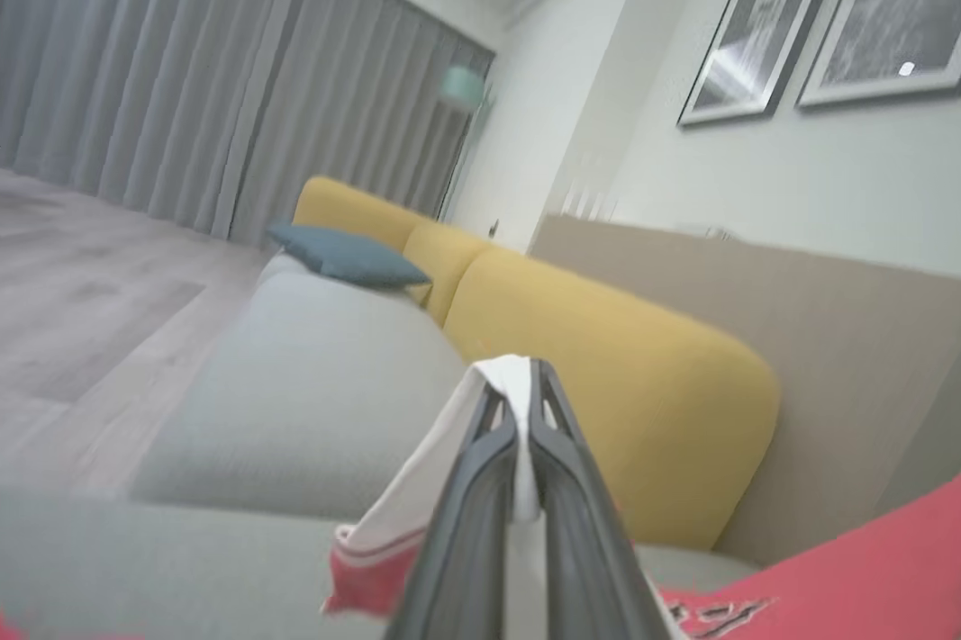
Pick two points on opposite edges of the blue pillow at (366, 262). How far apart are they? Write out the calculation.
Actual size ≈ 58.8 cm
Edge pixels: (274, 239), (430, 278)
Apparent size = √((430 - 274)² + (278 - 239)²) = 161 px
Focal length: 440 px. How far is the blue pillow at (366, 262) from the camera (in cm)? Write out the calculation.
Depth = focal length × actual size / apparent size = 440 × 58.8 / 161 = 160.7 cm
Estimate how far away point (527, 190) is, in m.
2.134
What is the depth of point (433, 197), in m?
3.595
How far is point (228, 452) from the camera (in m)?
0.501
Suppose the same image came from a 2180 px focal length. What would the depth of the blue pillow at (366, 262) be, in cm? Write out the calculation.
Depth = focal length × actual size / apparent size = 2180 × 58.8 / 161 = 796.2 cm
